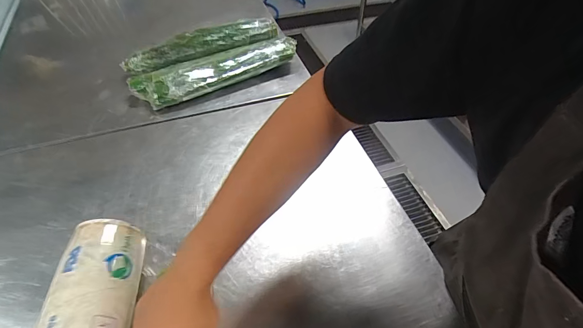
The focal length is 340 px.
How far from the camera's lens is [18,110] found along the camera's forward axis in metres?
0.73

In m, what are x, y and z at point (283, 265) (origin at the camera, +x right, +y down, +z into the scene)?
(-0.012, 0.146, 0.492)

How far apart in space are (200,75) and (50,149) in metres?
0.32

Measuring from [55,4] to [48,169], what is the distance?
96.3cm

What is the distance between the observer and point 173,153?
0.64 metres

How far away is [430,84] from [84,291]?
42.4cm

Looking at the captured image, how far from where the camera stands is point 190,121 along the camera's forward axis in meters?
0.70

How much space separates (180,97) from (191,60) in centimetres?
10.5

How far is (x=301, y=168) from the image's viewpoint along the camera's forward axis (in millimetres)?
394

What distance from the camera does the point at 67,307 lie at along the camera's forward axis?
361mm

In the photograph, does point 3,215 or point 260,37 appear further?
point 260,37

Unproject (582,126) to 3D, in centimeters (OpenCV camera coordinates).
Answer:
(16.6, -2.1, 19.6)

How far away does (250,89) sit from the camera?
76.6cm

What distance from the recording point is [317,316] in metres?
0.45

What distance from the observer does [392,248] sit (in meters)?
0.51

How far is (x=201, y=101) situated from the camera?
73.0 cm

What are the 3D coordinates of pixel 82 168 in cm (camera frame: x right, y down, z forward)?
(-37.6, 0.9, 61.4)

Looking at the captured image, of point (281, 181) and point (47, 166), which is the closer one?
point (281, 181)

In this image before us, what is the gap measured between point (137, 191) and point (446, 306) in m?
0.50

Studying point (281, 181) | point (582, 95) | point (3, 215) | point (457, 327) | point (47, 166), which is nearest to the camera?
point (582, 95)

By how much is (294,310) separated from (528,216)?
30.4 centimetres

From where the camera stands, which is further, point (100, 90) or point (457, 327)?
point (100, 90)

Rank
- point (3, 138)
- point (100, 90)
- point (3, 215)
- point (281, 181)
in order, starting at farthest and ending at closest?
point (100, 90)
point (3, 138)
point (3, 215)
point (281, 181)
